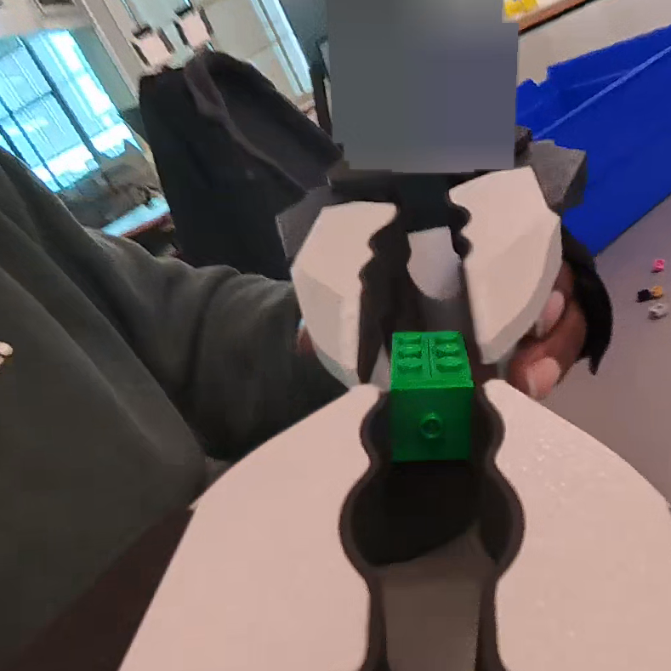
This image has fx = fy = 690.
| estimated depth of the green brick at pixel (x=430, y=403) | 13.2 cm |
| the spot at (x=149, y=215) depth from viewpoint | 446.5 cm |
| camera depth of the spot at (x=569, y=139) | 46.8 cm |
| nearest to cam (the spot at (x=429, y=522)|the spot at (x=338, y=510)) | the spot at (x=338, y=510) |
| the green brick at pixel (x=430, y=403) → the spot at (x=582, y=636) length | 6.7 cm |
| Distance (the spot at (x=338, y=510), the spot at (x=149, y=215)) | 454.1 cm |
